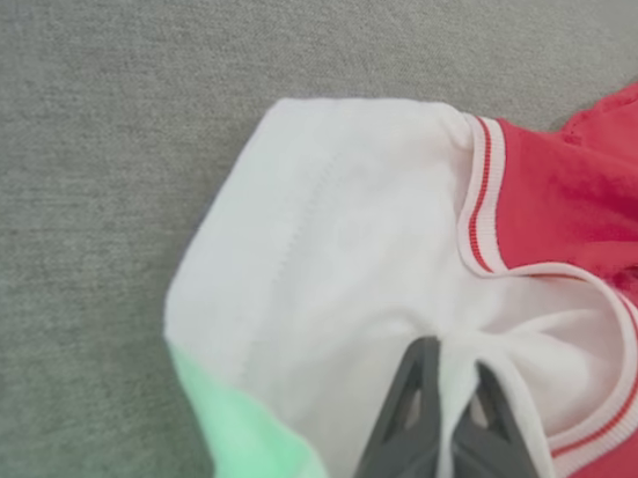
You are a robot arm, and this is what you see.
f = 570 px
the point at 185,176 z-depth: 14.1 centimeters
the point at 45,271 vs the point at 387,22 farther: the point at 387,22
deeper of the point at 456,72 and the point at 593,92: the point at 593,92
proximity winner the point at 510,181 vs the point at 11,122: the point at 11,122
